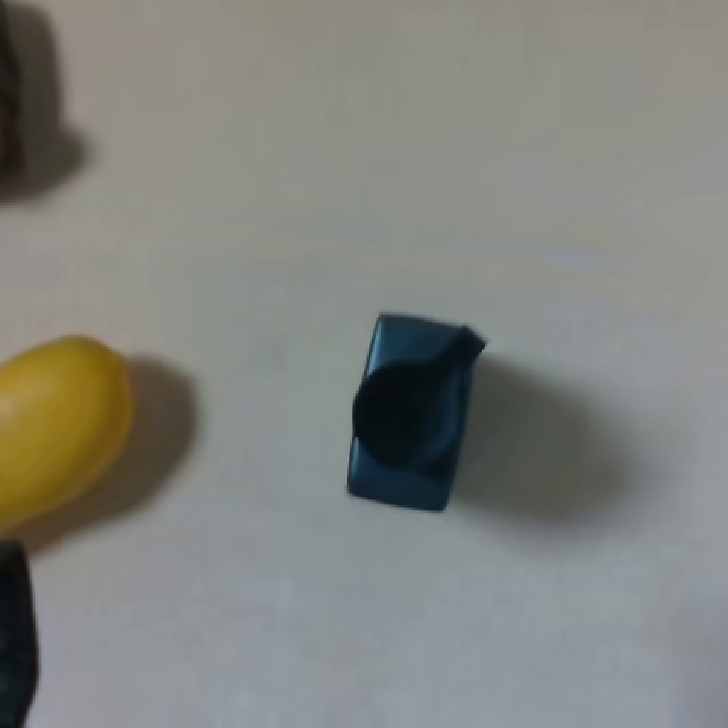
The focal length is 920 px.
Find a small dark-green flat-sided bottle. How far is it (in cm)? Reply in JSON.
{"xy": [411, 411], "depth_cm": 26.7}
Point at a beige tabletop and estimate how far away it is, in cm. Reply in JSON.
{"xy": [625, 182], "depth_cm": 40.3}
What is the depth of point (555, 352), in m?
0.398
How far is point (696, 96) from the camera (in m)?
0.404
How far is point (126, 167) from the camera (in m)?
0.418
